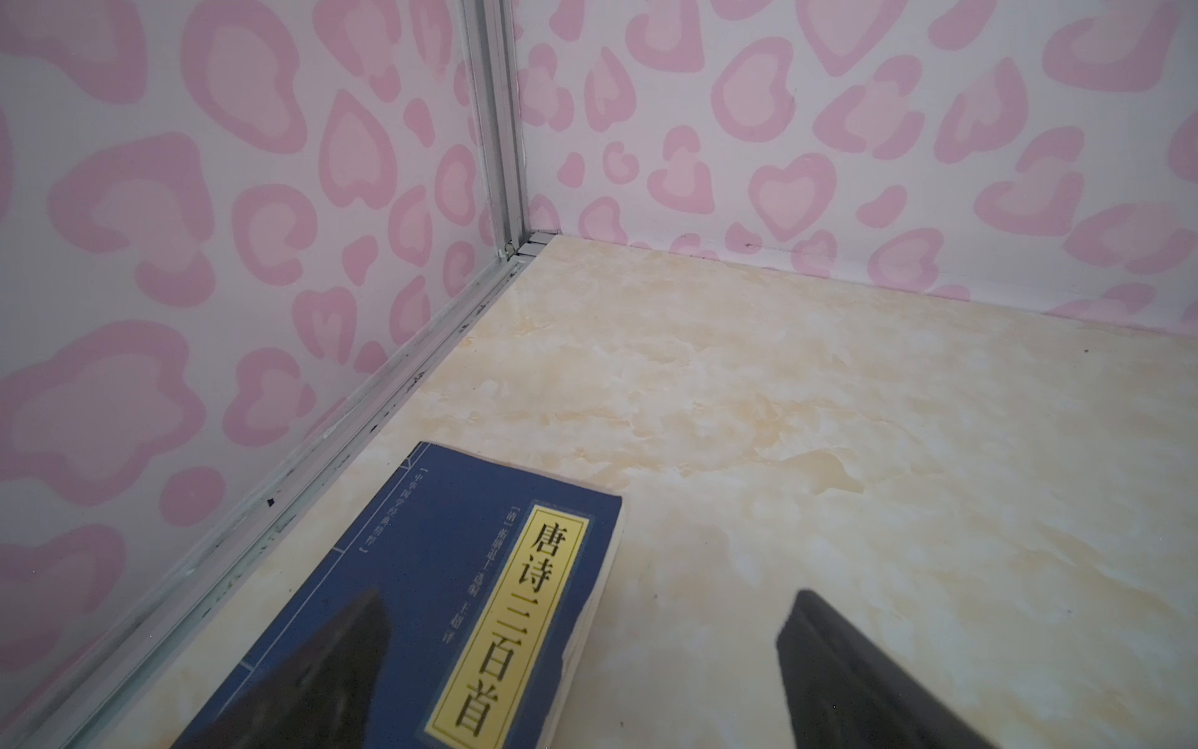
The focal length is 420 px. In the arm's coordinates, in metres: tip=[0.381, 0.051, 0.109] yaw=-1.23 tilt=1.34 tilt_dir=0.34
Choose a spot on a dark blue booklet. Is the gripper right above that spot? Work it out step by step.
Dark blue booklet: pixel (422, 646)
Where the gripper would land: (579, 735)
Offset right in the image ~ -0.064 m
Offset up in the image ~ 0.025 m
Image right, in the arm's axes = (cos(yaw), sin(yaw)) = (cos(-1.23), sin(-1.23)) = (0.334, -0.942)
Image up, in the arm's axes = (-sin(yaw), cos(yaw)) = (0.942, 0.334)
Move = offset right * image right + offset up * image up = -0.064 * (0.334, -0.942) + 0.025 * (0.942, 0.334) = (0.002, 0.069) m
Target = tip + move = (0.381, 0.051) + (0.002, 0.069) = (0.383, 0.120) m
Distance to move = sqrt(0.002**2 + 0.069**2) = 0.069 m
Lined up (within 0.02 m)? 0.069 >= 0.02, so no
